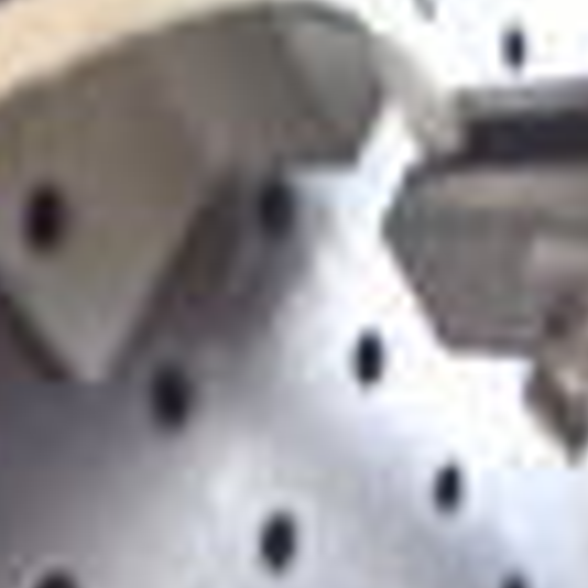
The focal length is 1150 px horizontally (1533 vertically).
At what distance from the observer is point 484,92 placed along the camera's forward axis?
138 millimetres

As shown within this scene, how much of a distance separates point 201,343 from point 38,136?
3.2 cm

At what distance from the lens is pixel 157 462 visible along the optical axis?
0.144 meters

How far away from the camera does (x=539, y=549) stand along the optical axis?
7.78 inches

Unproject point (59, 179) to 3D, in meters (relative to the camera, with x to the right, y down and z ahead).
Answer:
(-0.027, -0.010, 0.129)

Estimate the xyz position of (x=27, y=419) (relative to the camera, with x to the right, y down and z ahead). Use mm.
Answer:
(-31, 11, 131)

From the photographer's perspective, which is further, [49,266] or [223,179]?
[223,179]

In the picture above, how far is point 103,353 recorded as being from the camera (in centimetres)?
13.3

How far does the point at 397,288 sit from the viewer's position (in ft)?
0.559

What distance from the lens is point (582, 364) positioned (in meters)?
0.110

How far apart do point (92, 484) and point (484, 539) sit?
0.250ft

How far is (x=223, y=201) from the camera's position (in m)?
0.149

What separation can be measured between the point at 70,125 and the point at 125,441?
0.031 m

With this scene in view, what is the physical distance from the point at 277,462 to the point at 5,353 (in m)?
0.043

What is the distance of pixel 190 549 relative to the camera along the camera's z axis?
0.148 meters

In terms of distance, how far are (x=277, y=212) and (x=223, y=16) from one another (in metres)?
0.040

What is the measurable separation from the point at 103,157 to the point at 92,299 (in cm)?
1.3

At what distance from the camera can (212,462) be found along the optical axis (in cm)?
14.9

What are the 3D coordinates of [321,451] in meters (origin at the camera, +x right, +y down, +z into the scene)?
(0.004, 0.017, 0.162)
